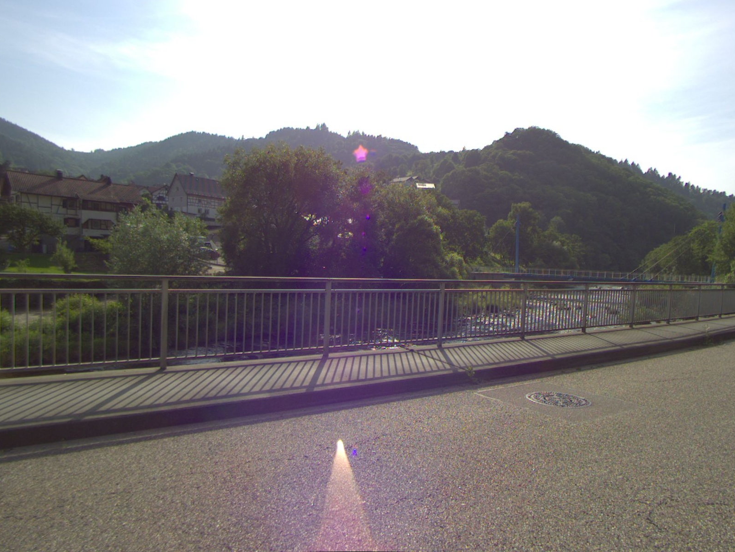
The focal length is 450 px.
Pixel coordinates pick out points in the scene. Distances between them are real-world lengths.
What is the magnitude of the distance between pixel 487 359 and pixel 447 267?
158ft

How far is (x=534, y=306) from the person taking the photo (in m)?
10.1

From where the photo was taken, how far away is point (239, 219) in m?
48.8

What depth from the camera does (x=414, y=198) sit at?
5874cm

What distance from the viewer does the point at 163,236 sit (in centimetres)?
3077

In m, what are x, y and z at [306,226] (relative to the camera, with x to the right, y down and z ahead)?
(-6.84, -5.39, 50.73)

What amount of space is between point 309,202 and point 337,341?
42999 millimetres

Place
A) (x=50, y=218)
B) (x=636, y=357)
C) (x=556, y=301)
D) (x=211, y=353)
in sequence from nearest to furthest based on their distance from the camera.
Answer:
(x=211, y=353)
(x=636, y=357)
(x=556, y=301)
(x=50, y=218)

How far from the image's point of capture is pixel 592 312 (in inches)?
453

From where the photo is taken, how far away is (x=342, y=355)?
23.5ft

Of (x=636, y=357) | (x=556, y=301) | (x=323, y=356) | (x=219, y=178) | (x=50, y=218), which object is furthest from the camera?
(x=50, y=218)

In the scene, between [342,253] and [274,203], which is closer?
[274,203]

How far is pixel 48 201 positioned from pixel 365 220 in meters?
45.4

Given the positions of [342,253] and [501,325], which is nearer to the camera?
[501,325]

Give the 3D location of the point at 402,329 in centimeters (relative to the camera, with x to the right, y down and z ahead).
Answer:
(62, 91, 806)

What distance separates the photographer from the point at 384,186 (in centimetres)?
7036

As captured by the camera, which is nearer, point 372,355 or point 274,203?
point 372,355

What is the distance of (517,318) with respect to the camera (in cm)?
980

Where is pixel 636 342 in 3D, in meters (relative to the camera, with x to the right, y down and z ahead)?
(5.74, 1.35, 9.71)

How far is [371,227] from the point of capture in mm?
54789

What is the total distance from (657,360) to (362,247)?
45867 millimetres

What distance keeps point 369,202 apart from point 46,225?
36.7 m

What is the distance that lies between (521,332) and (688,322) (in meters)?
7.01
